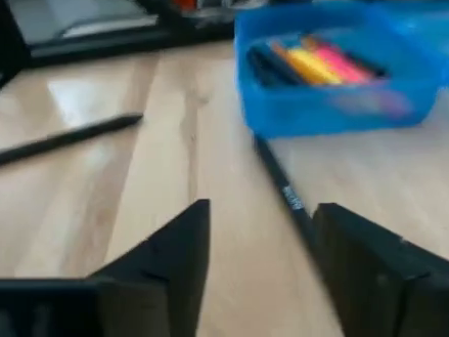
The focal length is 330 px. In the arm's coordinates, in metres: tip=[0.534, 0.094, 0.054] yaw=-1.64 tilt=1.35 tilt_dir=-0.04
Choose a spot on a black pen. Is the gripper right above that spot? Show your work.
Black pen: at (283, 190)
Going straight down, the gripper lands at: (272, 306)
Gap right in the picture ≈ 0.013 m
Gap up in the picture ≈ 0.068 m
Picture right, in the arm's axes = (cos(yaw), sin(yaw)) = (cos(-1.64), sin(-1.64)) = (-0.069, -0.998)
Picture up, in the arm's axes = (-sin(yaw), cos(yaw)) = (0.998, -0.069)
Move = gap right × picture right + gap up × picture up = 0.013 × (-0.069, -0.998) + 0.068 × (0.998, -0.069) = (0.067, -0.018) m
Goal = tip + move = (0.534, 0.094) + (0.067, -0.018) = (0.601, 0.076) m
Distance to move = √(0.067² + (-0.018)²) = 0.069 m
Lined up (within 0.02 m)? 0.069 ≥ 0.02, so no
